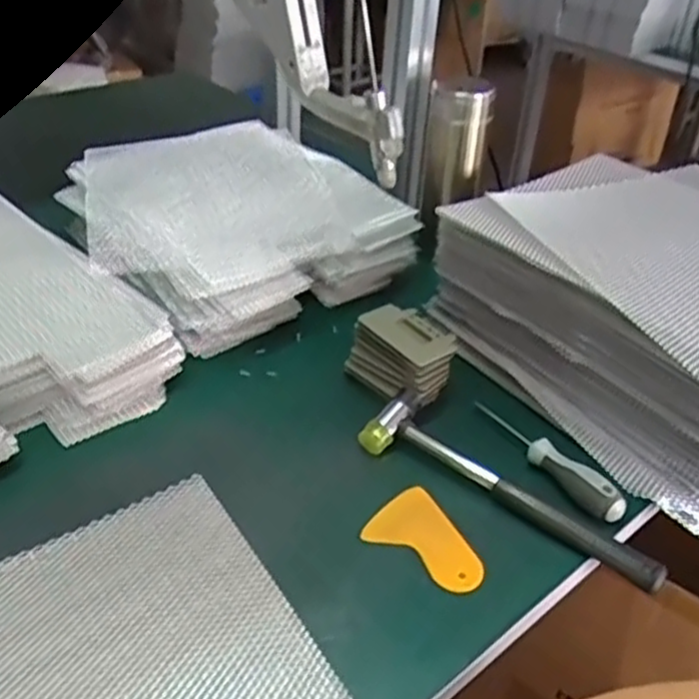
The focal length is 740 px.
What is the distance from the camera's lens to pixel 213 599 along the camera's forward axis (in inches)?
19.30

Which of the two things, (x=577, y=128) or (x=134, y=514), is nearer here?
(x=134, y=514)

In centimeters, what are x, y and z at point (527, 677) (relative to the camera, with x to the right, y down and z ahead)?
(17.2, 31.8, 71.8)

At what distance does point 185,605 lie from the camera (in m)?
0.489

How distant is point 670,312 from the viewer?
777mm

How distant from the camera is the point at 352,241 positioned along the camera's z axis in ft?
2.361

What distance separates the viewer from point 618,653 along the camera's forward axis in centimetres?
65.1

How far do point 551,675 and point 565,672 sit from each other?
1.6cm

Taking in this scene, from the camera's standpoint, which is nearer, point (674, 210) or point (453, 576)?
point (453, 576)

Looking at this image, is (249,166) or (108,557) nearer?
(108,557)

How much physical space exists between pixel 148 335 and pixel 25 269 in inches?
5.74

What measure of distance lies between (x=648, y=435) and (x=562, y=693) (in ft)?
0.924

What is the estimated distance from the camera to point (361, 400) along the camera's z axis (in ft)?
2.240

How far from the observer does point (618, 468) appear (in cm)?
59.0

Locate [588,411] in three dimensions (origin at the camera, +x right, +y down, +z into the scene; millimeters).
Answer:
(201, 52, 623)

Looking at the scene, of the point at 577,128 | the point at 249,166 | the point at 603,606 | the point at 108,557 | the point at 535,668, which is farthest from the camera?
the point at 577,128

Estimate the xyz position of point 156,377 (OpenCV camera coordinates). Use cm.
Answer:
(-16.8, 2.4, 64.6)

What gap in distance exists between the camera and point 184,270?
2.179 ft

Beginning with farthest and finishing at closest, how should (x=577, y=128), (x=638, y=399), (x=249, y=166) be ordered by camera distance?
(x=577, y=128) → (x=249, y=166) → (x=638, y=399)

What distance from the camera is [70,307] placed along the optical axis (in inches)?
25.22

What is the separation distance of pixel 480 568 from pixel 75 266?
436mm

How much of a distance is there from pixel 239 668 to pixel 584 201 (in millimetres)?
549

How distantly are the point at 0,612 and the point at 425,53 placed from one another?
0.674m
